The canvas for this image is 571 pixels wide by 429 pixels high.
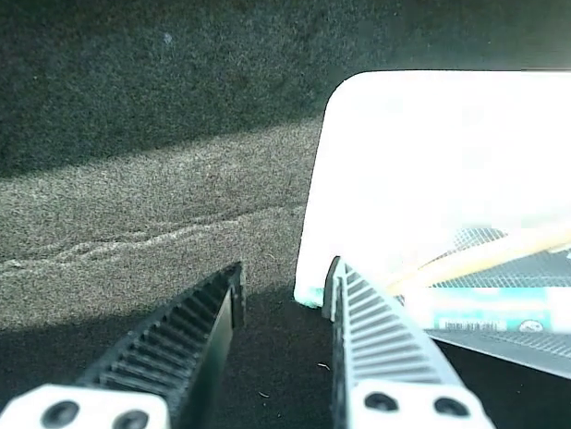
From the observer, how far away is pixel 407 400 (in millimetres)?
76

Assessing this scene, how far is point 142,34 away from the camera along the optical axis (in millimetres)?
236

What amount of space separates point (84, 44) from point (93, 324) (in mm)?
160

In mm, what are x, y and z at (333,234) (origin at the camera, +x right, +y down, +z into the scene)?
(24, 10, 210)

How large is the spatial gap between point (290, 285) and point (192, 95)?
12.3 cm

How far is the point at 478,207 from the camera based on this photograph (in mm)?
210

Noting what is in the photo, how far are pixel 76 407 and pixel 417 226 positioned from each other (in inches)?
6.75

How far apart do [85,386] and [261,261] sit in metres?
0.17

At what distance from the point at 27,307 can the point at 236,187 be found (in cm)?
13.9

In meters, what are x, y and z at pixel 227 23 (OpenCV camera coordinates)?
(-0.033, -0.108, 0.236)

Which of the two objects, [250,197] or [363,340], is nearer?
[363,340]

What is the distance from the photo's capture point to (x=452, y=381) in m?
0.08

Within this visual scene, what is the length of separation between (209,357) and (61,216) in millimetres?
182

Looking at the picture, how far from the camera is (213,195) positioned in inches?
9.46

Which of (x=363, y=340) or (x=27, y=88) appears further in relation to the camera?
(x=27, y=88)

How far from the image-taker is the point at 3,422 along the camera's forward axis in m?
0.07

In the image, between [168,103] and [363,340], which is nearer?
[363,340]

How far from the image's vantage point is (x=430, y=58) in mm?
241

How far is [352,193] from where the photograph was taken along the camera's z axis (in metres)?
0.22

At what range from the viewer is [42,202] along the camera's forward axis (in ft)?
0.79

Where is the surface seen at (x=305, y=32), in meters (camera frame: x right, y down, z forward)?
(0.011, -0.103, 0.237)
